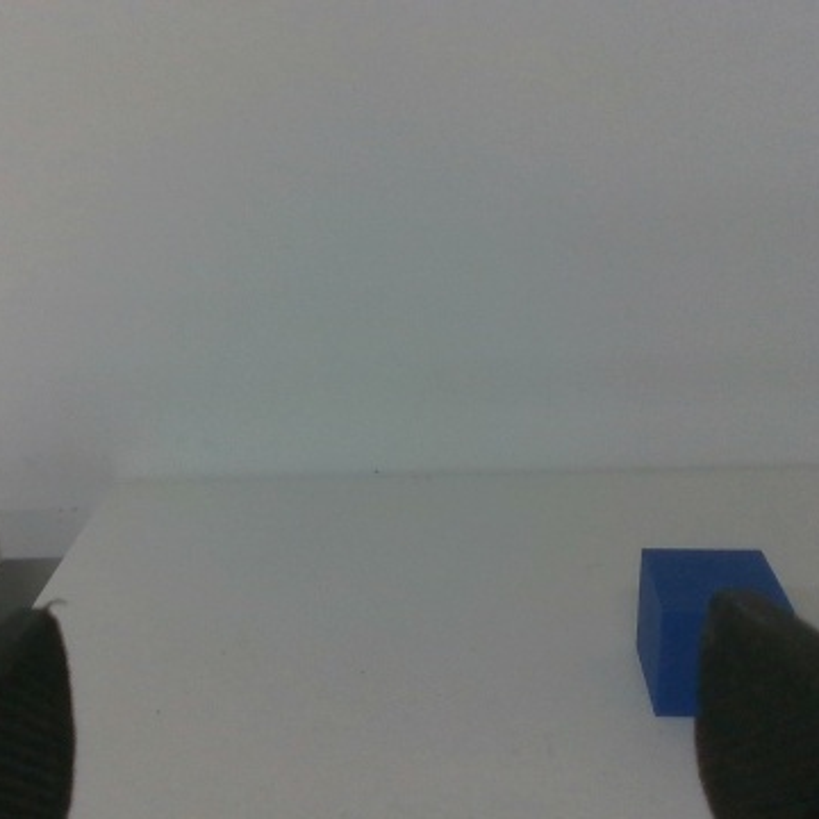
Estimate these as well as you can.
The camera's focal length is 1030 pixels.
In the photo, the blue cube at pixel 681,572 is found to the right of the gripper.
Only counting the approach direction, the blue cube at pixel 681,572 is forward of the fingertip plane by 27.8cm.
